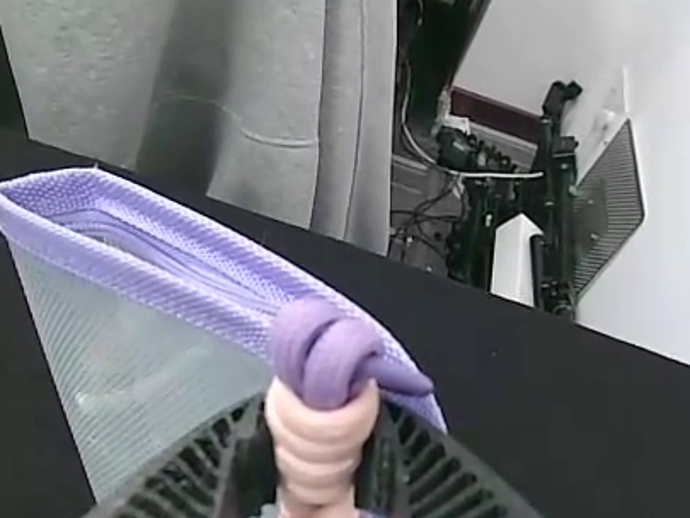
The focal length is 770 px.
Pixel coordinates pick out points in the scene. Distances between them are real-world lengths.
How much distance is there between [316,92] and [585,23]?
1.115 metres

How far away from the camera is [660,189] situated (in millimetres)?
1175

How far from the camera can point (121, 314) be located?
0.560 ft

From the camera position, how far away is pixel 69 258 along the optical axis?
0.490ft

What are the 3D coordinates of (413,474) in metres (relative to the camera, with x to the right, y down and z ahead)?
(0.010, 0.033, 0.115)

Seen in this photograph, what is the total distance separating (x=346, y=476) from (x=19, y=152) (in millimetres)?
457

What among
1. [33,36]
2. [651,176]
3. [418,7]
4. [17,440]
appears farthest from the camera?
[418,7]

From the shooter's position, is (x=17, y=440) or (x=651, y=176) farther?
(x=651, y=176)

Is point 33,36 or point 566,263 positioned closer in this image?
point 33,36

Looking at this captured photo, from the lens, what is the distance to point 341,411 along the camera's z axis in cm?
12.7

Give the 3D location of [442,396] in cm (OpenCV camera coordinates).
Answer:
(6.0, 8.4, 47.0)

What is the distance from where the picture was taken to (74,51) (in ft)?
2.177

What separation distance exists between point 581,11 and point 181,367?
1.633 m

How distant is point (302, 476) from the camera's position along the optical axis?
129mm

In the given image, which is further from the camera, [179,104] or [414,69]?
[414,69]

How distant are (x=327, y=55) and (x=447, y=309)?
29.2cm

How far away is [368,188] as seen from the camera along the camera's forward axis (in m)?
0.854

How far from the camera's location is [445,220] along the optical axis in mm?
1605

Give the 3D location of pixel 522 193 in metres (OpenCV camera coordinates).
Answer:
(0.359, -0.133, 1.558)

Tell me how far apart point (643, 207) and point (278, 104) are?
2.417 feet

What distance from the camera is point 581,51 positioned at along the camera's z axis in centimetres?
165.8

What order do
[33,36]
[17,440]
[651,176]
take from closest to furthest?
[17,440] < [33,36] < [651,176]

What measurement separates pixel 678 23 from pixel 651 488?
41.10 inches
